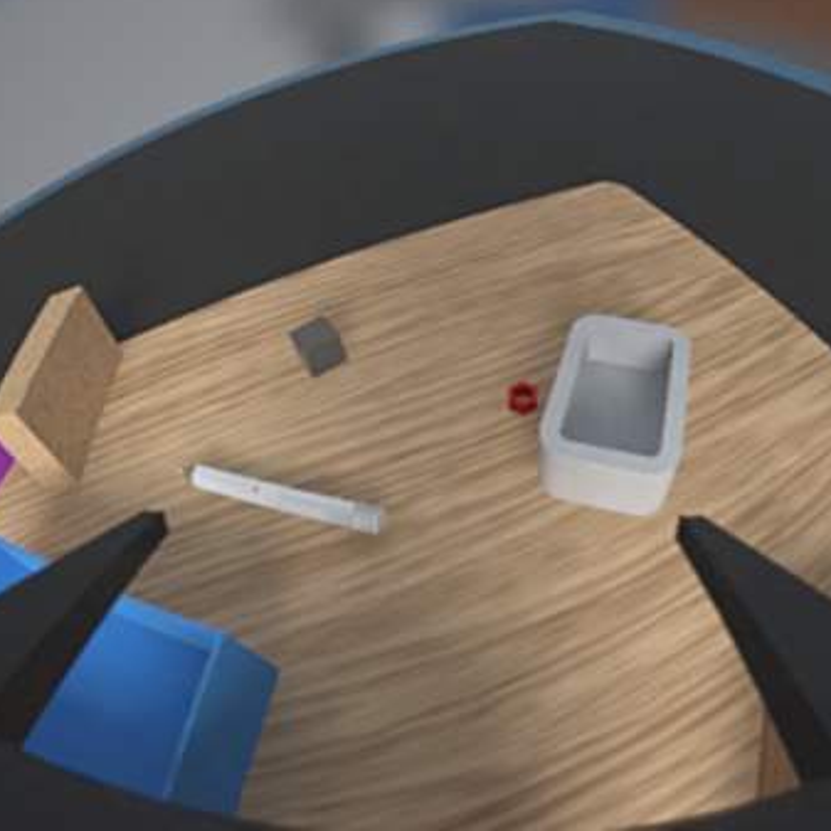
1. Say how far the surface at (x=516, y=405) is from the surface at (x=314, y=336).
10.1 cm
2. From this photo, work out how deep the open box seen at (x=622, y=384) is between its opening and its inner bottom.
2.0 cm
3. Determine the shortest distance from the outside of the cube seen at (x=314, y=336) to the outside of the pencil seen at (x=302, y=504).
6.3 cm
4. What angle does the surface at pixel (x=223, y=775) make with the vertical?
0 degrees
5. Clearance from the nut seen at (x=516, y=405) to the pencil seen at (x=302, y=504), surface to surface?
7.0 cm
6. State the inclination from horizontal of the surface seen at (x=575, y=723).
0 degrees
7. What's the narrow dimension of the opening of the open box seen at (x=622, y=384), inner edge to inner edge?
3.6 cm
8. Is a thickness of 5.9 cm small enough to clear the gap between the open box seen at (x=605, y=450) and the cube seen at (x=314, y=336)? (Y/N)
Y
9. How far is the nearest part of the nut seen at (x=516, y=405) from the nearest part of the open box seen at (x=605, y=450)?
0.9 cm
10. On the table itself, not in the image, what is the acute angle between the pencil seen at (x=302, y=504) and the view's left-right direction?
18 degrees
